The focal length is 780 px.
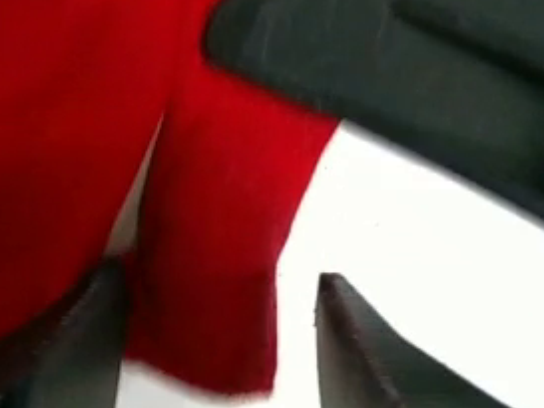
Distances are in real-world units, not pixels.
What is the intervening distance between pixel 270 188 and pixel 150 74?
3.2 centimetres

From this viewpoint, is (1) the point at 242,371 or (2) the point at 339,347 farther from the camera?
(1) the point at 242,371

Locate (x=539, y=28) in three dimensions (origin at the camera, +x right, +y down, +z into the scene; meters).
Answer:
(0.046, -0.030, 0.135)

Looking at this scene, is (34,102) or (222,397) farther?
(222,397)

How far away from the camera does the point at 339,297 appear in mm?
126

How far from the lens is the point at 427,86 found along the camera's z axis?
140mm

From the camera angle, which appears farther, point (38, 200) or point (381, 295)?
point (381, 295)

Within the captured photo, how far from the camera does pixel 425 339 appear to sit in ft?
0.869

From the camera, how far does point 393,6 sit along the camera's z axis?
0.139 metres

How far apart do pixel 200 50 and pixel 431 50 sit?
0.043m

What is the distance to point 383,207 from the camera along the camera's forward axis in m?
0.229

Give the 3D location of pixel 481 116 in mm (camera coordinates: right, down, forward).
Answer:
(37, -16, 139)

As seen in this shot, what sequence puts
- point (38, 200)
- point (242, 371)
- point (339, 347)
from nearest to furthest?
point (339, 347), point (38, 200), point (242, 371)

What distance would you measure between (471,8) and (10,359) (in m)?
0.095

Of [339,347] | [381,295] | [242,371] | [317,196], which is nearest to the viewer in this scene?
[339,347]

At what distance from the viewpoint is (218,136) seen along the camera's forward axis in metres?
0.151

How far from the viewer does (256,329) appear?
162 millimetres

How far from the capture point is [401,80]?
0.141 meters

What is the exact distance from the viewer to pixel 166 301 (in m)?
0.158

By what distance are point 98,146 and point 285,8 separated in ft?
0.139

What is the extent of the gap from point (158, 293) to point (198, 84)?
43 mm

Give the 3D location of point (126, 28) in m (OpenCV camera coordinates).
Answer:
(-0.026, -0.032, 0.139)

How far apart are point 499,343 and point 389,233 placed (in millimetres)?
105
